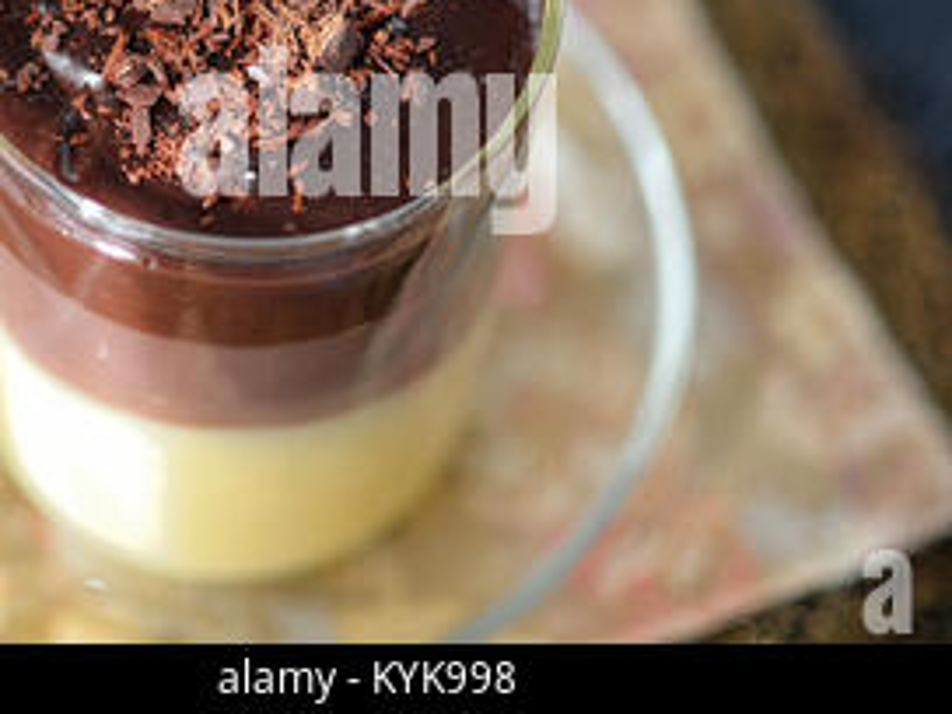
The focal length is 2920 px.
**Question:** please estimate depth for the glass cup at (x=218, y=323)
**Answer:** about 36.1 cm

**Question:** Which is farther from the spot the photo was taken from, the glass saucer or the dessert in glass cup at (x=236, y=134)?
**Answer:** the glass saucer

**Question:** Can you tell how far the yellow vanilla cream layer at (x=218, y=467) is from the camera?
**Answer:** about 39.5 cm

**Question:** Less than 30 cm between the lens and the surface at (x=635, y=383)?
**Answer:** no

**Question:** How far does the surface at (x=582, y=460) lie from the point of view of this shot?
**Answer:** about 44.3 cm

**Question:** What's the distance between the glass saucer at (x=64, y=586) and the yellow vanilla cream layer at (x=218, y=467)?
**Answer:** about 4.3 cm

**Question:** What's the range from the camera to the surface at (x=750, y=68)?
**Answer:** about 48.2 cm

